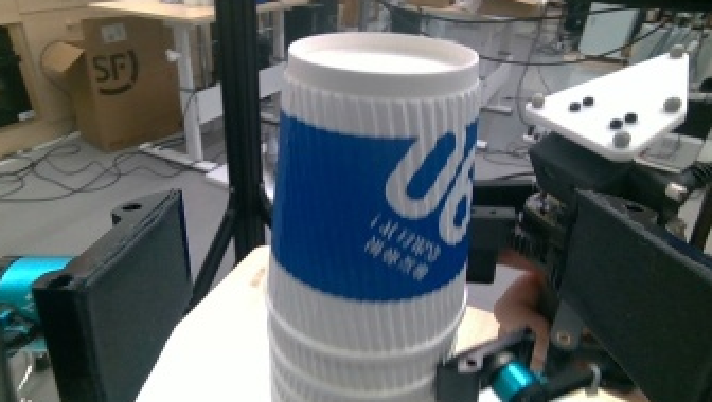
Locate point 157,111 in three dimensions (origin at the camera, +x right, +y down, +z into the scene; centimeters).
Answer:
(-108.1, -49.1, 245.9)

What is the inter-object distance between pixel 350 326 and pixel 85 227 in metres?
1.934

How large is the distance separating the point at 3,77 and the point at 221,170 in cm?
117.2

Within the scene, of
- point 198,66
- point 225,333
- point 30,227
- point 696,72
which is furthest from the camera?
point 696,72

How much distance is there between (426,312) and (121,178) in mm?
2261

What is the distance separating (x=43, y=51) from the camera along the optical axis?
7.340 ft

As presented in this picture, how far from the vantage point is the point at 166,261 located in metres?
0.082

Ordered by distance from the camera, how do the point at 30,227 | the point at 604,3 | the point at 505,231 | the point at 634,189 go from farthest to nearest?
the point at 30,227, the point at 604,3, the point at 505,231, the point at 634,189

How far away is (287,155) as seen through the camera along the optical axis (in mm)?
137

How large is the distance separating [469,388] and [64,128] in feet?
9.371

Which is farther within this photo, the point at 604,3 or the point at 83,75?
the point at 83,75

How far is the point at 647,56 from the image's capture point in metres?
2.675

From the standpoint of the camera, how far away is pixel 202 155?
92.43 inches

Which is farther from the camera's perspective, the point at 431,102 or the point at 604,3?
the point at 604,3

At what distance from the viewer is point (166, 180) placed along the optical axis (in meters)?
2.120

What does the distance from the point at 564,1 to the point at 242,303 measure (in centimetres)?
77.8

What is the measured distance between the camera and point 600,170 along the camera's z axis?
0.187 m

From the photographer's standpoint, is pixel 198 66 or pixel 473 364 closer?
pixel 473 364

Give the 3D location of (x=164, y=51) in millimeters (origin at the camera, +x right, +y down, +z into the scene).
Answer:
(-997, -777, 2349)

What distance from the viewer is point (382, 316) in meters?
0.146

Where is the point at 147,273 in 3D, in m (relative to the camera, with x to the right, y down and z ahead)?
(-0.035, 0.012, 0.075)

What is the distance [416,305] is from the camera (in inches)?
5.80

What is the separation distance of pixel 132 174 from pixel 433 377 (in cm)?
227.7
